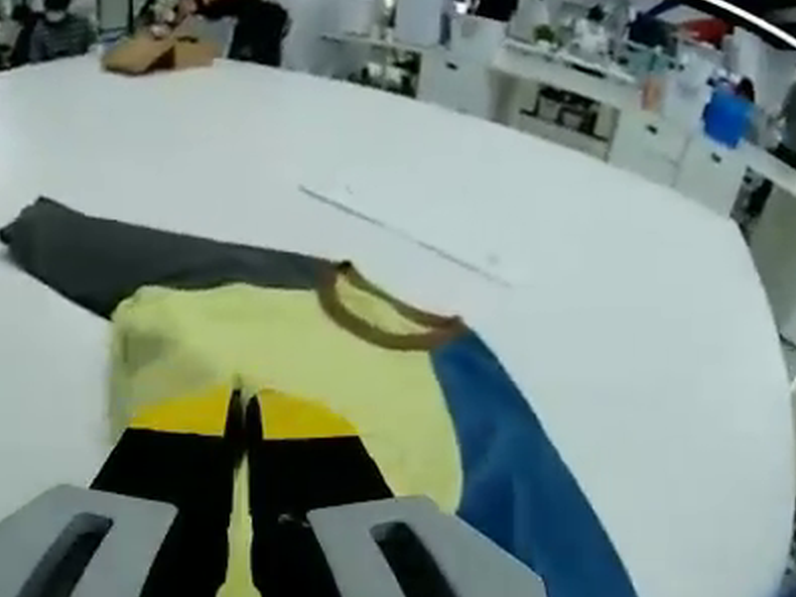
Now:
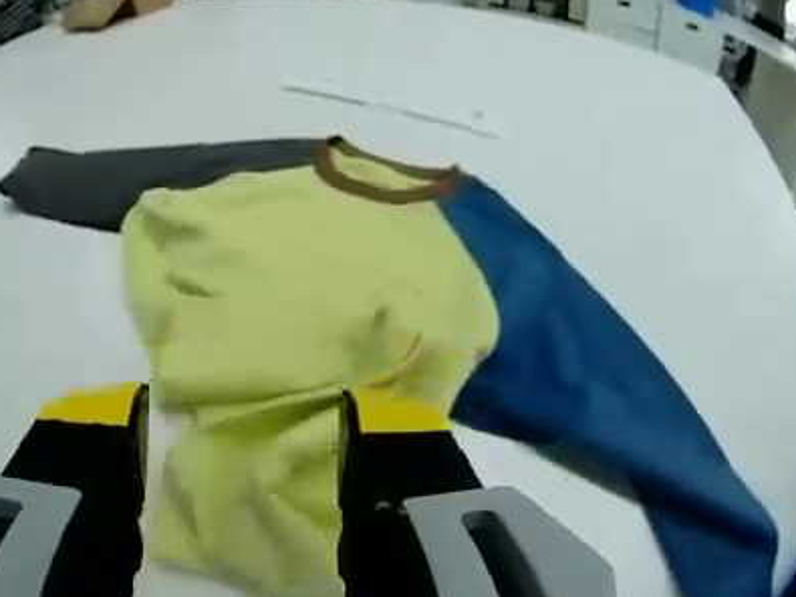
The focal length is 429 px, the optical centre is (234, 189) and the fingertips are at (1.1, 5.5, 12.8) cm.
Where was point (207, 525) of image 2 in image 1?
out of view
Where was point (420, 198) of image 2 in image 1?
[414, 346]
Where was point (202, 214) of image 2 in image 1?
[196, 323]
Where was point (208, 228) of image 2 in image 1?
[199, 340]
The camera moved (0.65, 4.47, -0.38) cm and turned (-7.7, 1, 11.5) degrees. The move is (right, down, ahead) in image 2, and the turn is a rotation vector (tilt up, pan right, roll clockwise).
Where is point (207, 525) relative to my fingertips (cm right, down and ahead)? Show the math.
In image 1: out of view, so can't triangulate
Depth by eye ≈ 12.8 cm
Right of the camera ≈ -1.0 cm
Down from the camera ≈ 12.9 cm
Offset = (right, down, depth) − fingertips = (-1.0, 12.9, 12.8) − (1.1, 5.5, 12.8) = (-2.1, 7.4, 0.0) cm
Between the fingers? no
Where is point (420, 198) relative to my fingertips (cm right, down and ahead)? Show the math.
In image 1: (414, 346)
Lens distortion: too large to triangulate
Depth by eye ≈ 31.4 cm
Right of the camera ≈ 14.5 cm
Down from the camera ≈ 0.7 cm
Offset = (right, down, depth) − fingertips = (14.5, 0.7, 31.4) − (1.1, 5.5, 12.8) = (13.4, -4.8, 18.6) cm
Between the fingers? no
